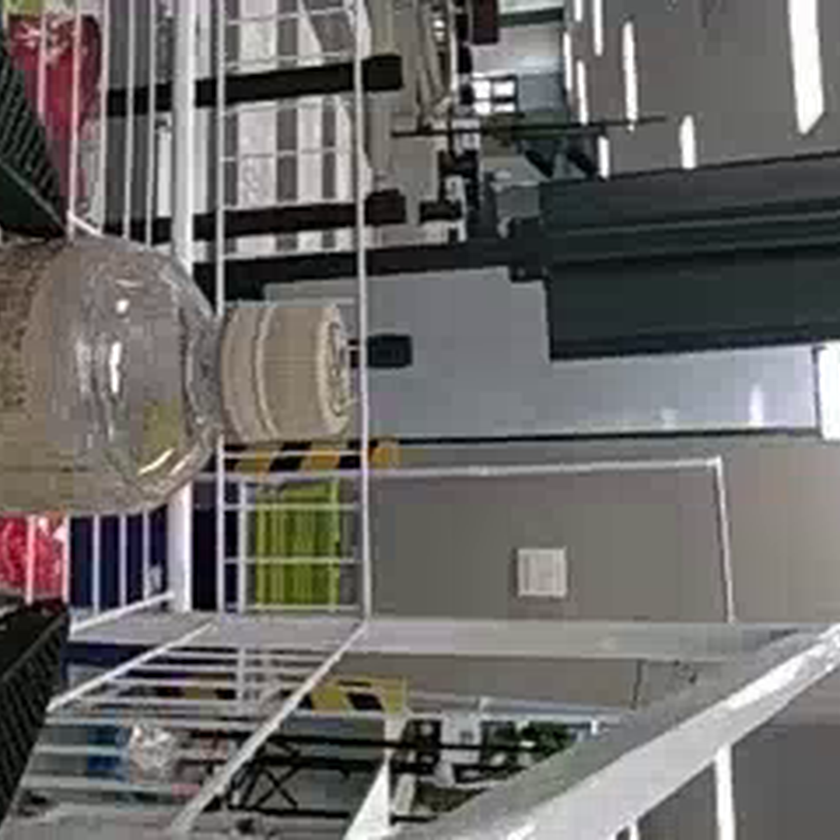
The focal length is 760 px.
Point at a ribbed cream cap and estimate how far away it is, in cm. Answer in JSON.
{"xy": [285, 341], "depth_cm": 15.3}
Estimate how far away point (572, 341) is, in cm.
138.2
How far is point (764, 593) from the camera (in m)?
1.86
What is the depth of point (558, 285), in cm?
134.0
